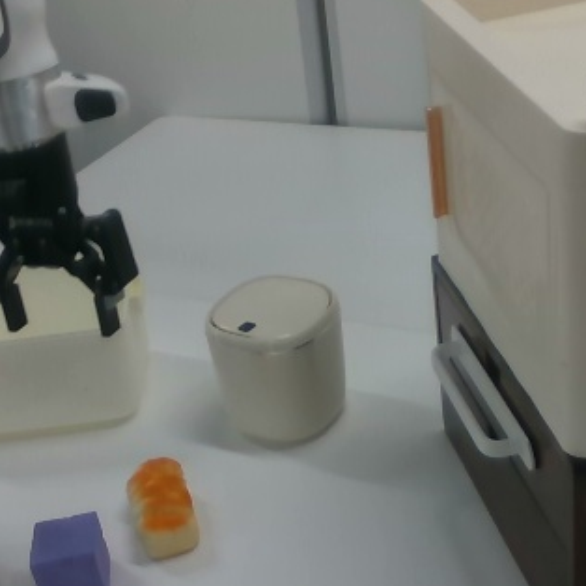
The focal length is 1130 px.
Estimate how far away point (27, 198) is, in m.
0.86
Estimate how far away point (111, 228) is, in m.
0.89
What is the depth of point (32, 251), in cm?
91.4
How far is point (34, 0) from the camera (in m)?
0.82
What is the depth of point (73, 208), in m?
0.89
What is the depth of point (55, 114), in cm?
84.8
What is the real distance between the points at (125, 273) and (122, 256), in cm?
1.4
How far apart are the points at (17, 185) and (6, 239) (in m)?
0.06
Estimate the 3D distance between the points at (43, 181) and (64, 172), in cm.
2.1
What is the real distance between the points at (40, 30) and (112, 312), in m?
0.22
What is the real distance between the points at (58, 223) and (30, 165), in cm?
5.5
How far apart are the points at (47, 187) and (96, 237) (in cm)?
5.3
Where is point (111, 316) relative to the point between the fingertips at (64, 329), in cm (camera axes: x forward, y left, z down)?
-3.3, -4.5, -0.9
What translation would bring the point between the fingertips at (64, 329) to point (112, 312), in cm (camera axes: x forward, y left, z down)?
-3.5, -4.7, -1.2
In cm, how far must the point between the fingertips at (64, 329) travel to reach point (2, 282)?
6.3
